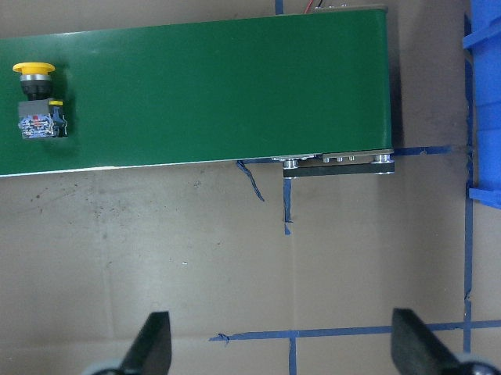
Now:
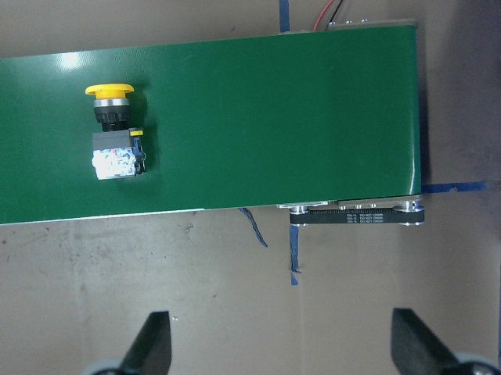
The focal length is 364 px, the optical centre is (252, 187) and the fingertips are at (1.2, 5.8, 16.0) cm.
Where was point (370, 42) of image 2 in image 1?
[348, 22]
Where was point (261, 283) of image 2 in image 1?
[258, 232]
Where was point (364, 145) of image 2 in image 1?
[343, 107]
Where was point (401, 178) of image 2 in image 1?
[374, 134]
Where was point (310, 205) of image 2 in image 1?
[298, 158]
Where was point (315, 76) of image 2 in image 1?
[302, 50]
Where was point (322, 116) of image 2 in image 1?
[306, 82]
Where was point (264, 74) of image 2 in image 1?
[259, 48]
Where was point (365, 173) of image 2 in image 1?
[344, 131]
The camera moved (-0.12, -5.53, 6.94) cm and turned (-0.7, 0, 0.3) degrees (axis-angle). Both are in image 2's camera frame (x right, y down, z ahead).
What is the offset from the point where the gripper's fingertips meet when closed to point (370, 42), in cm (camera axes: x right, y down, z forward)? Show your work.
Same point in image 1: (348, 22)
Lens distortion: small
Corrected for the turn = (348, 22) rotated by (0.7, 0, -0.3) degrees = (348, 16)
Shift in y = 16 − 42 = -26 px
Pixels from centre = 16 − 187 = -171 px
Depth = (focal length × move down − pixels from centre × move ahead) / shift = (364 × (-5.53) − (-171) × 6.94) / (-26) = (-2012.92 − (-1186.74)) / (-26) = -826.18 / (-26) = 31.8 cm
Right of the camera = (x − centre x) × depth / focal length = (370 − 252) × 31.8 / 364 = 10.3 cm
Down from the camera = (y − centre y) × depth / focal length = (42 − 187) × 31.8 / 364 = -12.7 cm
Offset = (right, down, depth) − fingertips = (10.3, -12.7, 31.8) − (1.2, 5.8, 16.0) = (9.1, -18.5, 15.8) cm
Would closing now pinch that exact spot? no
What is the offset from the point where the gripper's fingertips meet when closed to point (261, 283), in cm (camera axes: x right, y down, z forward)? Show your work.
Same point in image 1: (258, 232)
Lens distortion: small
Corrected for the turn = (258, 232) rotated by (0.7, 0, -0.3) degrees = (258, 227)
Shift in y = 227 − 283 = -56 px
Pixels from centre = 227 − 187 = 40 px
Depth = (focal length × move down − pixels from centre × move ahead) / shift = (364 × (-5.53) − 40 × 6.94) / (-56) = (-2012.92 − 277.6) / (-56) = -2290.52 / (-56) = 40.9 cm
Right of the camera = (x − centre x) × depth / focal length = (261 − 252) × 40.9 / 364 = 1.0 cm
Down from the camera = (y − centre y) × depth / focal length = (283 − 187) × 40.9 / 364 = 10.8 cm
Offset = (right, down, depth) − fingertips = (1.0, 10.8, 40.9) − (1.2, 5.8, 16.0) = (-0.2, 5.0, 24.9) cm
Would closing now pinch that exact spot? no
